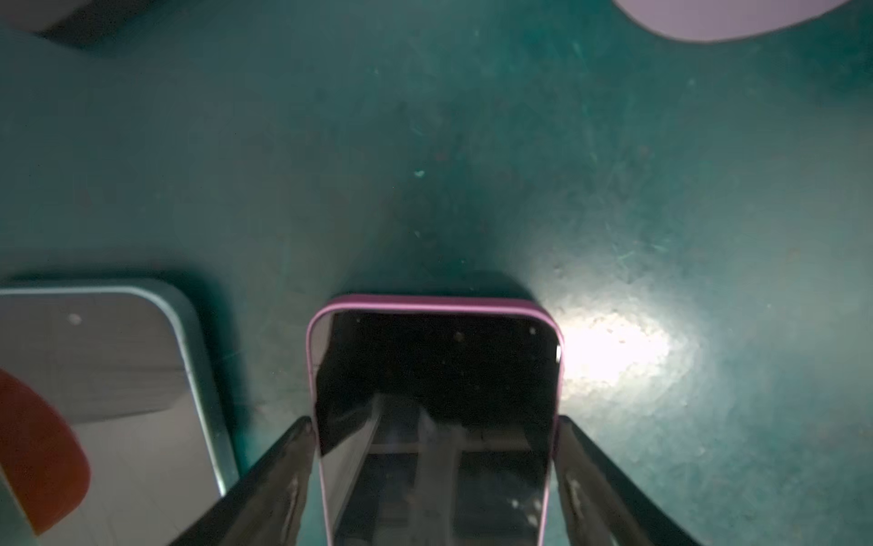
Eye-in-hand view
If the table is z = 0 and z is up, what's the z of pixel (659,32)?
0 millimetres

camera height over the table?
86 millimetres

